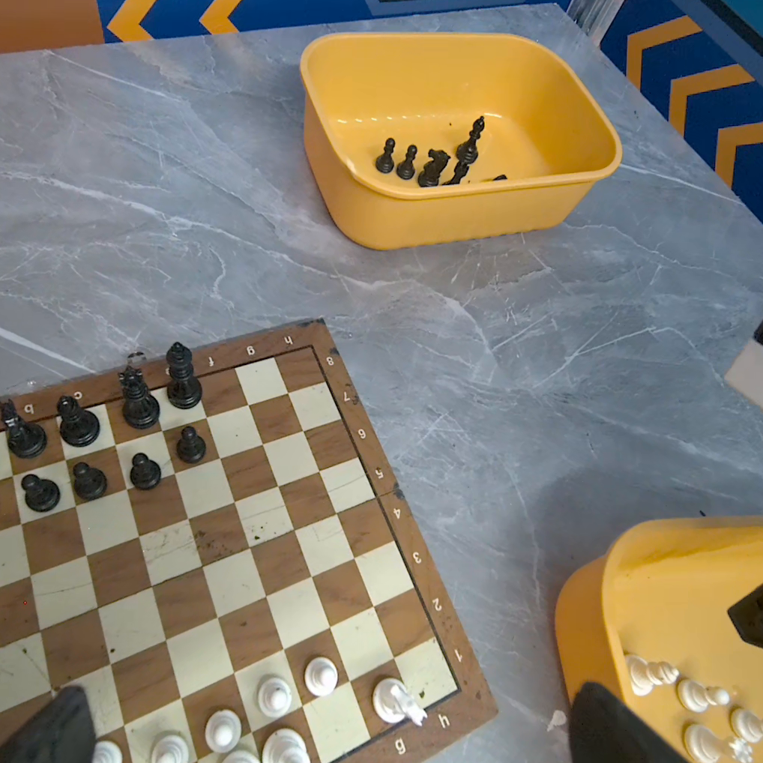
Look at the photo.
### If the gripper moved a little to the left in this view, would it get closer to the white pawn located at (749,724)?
no

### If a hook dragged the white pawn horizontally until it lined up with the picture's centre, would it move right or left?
left

